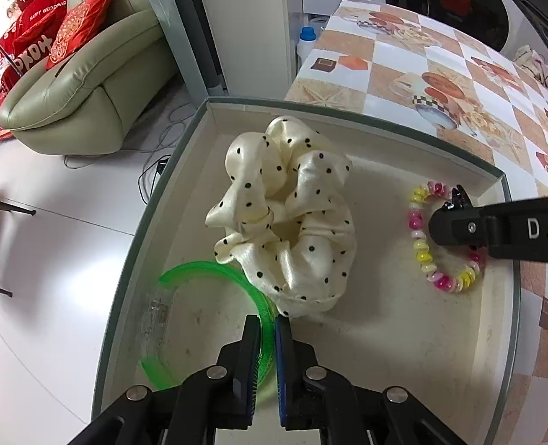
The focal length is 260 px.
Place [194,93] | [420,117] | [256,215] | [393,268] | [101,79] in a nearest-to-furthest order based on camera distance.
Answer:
[256,215], [393,268], [420,117], [101,79], [194,93]

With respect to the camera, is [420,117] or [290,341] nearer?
[290,341]

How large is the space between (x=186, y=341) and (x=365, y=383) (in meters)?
0.10

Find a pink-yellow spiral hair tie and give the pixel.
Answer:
[419,255]

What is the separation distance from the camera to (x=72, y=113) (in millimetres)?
585

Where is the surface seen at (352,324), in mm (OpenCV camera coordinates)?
(41, 52, 122)

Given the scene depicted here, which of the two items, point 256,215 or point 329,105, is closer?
point 256,215

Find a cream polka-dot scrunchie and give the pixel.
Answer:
[287, 220]

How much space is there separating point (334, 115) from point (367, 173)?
0.04m

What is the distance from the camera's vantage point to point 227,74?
900 millimetres

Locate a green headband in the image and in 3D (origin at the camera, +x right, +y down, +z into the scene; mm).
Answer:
(199, 269), at (-40, 25, 134)

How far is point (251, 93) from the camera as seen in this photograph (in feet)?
3.21

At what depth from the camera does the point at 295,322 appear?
12.5 centimetres

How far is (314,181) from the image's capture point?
0.11 meters

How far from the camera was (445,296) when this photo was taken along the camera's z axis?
0.12 metres

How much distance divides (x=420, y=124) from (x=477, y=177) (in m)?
0.07

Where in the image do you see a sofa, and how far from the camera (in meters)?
(98, 74), 0.491 meters

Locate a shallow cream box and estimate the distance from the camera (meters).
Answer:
(199, 146), 0.155 meters

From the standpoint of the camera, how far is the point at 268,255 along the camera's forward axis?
0.11m

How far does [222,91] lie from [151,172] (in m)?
0.44

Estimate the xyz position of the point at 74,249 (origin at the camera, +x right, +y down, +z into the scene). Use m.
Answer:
(-0.790, 0.079, 0.800)

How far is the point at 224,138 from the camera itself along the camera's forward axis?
0.18m
